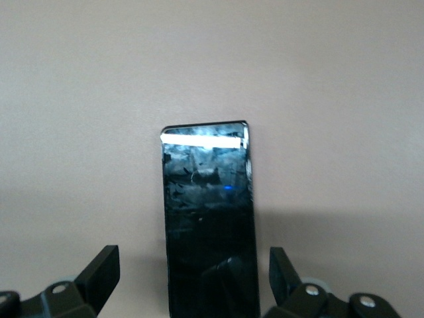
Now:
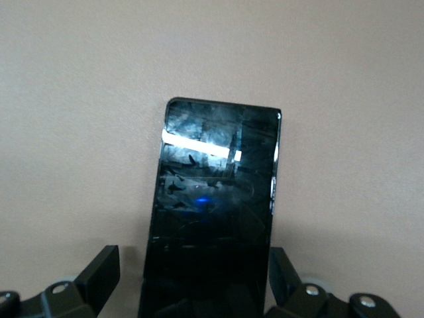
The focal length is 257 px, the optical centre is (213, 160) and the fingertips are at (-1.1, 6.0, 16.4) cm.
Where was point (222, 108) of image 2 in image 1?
[201, 128]
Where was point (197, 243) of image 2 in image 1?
[201, 230]
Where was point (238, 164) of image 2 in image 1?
[220, 168]
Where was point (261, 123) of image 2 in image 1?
[232, 134]
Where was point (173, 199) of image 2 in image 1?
[178, 201]
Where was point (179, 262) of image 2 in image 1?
[190, 245]
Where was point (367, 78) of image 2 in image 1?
[314, 80]
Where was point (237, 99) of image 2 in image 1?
[213, 117]
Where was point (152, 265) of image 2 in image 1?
[171, 250]
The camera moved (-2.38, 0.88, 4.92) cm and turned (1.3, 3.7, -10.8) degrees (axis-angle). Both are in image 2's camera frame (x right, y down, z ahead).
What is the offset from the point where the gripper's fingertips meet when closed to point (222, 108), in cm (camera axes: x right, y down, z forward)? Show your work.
Same point in image 1: (201, 128)
Lens distortion: small
Corrected for the turn = (201, 128) rotated by (-1.3, -3.7, 10.8) degrees = (190, 131)
Disparity in x = 190 - 222 = -32 px
Pixels from centre = 190 - 213 = -23 px
Depth = (focal length * move right - pixels from centre * move ahead) / disparity = (257 * (-2.38) - (-23) * 4.92) / (-32) = (-611.66 - (-113.16)) / (-32) = -498.5 / (-32) = 15.6 cm
Right of the camera = (x - centre x) * depth / focal length = (222 - 213) * 15.6 / 257 = 0.5 cm
Down from the camera = (y - centre y) * depth / focal length = (108 - 160) * 15.6 / 257 = -3.2 cm
Offset = (right, down, depth) - fingertips = (0.5, -3.2, 15.6) - (-1.1, 6.0, 16.4) = (1.6, -9.2, -0.8) cm
Would the fingertips close on that exact spot? no
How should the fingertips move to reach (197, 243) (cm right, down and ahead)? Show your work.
Same point in image 1: (201, 230)
Lens distortion: small
Corrected for the turn = (201, 230) rotated by (-1.3, -3.7, 10.8) degrees = (171, 232)
Disparity in x = 171 - 197 = -26 px
Pixels from centre = 171 - 213 = -42 px
Depth = (focal length * move right - pixels from centre * move ahead) / disparity = (257 * (-2.38) - (-42) * 4.92) / (-26) = (-611.66 - (-206.64)) / (-26) = -405.02 / (-26) = 15.6 cm
Right of the camera = (x - centre x) * depth / focal length = (197 - 213) * 15.6 / 257 = -1.0 cm
Down from the camera = (y - centre y) * depth / focal length = (243 - 160) * 15.6 / 257 = 5.0 cm
Offset = (right, down, depth) - fingertips = (-1.0, 5.0, 15.6) - (-1.1, 6.0, 16.4) = (0.1, -1.0, -0.8) cm
Would the fingertips close on that exact spot? maybe
